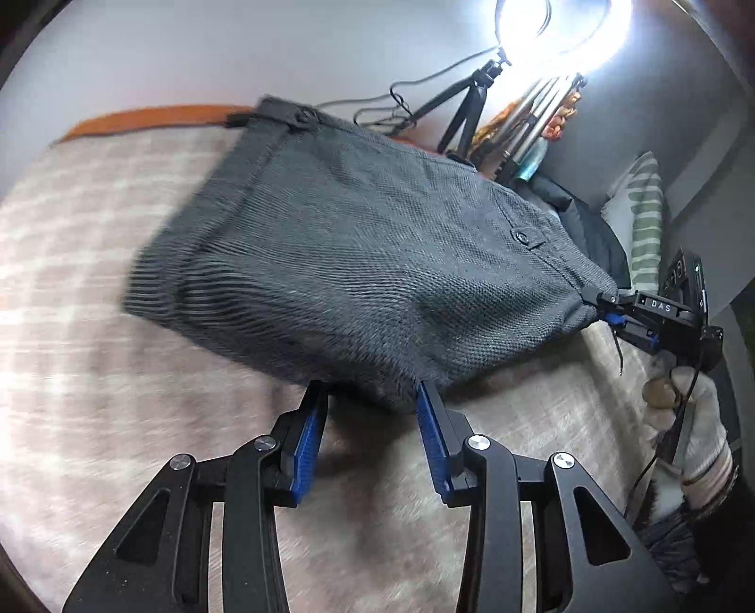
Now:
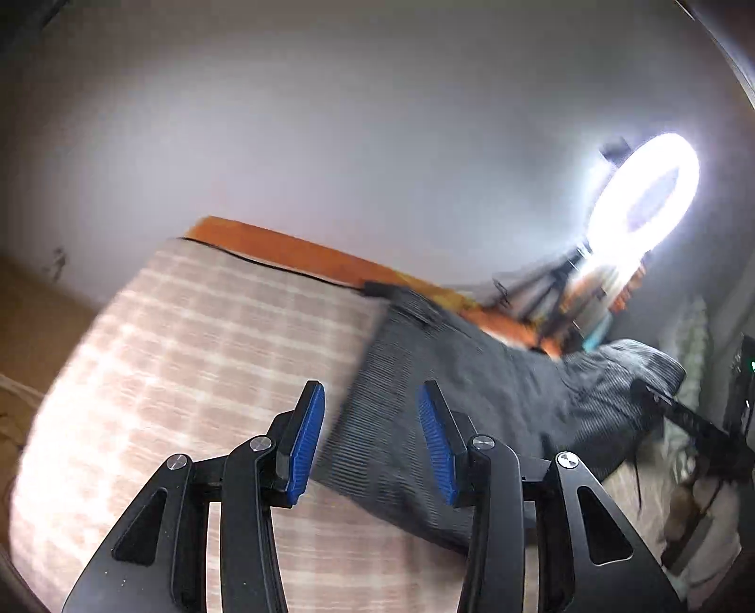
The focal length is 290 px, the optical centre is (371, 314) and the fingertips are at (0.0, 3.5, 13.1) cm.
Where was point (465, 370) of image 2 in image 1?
[362, 171]
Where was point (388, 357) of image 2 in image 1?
[246, 163]
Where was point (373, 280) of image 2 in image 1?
[239, 112]
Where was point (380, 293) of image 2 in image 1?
[247, 119]
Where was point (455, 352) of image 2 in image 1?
[341, 151]
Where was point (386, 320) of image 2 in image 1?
[243, 132]
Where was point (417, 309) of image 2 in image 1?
[282, 113]
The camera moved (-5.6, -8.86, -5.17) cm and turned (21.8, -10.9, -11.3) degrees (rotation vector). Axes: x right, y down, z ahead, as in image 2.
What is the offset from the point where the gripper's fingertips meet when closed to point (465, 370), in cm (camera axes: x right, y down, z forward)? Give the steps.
In image 1: (362, 171)
Lens distortion: too large to triangulate
Depth ≈ 28.7 cm
Right of the camera ≈ 9.9 cm
Down from the camera ≈ 5.8 cm
From the fingertips = (right, down, depth) - fingertips = (9.9, 5.8, 28.7) - (0.0, 3.5, 13.1) = (9.9, 2.3, 15.6) cm
Between the fingers? no
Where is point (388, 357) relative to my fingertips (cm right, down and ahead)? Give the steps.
In image 1: (246, 163)
Lens distortion: too large to triangulate
Depth ≈ 26.7 cm
Right of the camera = (x - centre x) · depth / focal length = (388 - 371) · 26.7 / 290 = 1.6 cm
Down from the camera = (y - centre y) · depth / focal length = (357 - 314) · 26.7 / 290 = 4.0 cm
From the fingertips = (right, down, depth) - fingertips = (1.6, 4.0, 26.7) - (0.0, 3.5, 13.1) = (1.6, 0.5, 13.6) cm
Between the fingers? no
